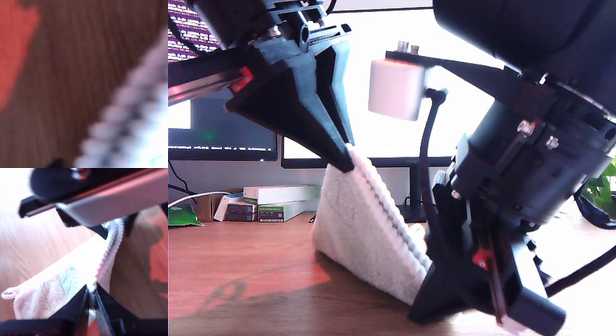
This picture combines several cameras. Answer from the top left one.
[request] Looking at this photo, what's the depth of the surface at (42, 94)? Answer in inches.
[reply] 5.7
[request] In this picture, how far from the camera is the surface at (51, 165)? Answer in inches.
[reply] 4.8
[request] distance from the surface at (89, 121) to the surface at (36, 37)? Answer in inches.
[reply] 1.6
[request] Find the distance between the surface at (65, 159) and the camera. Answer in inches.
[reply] 5.6
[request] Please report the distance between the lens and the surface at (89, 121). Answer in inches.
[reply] 5.8
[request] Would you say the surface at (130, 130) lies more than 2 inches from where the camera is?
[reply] Yes.
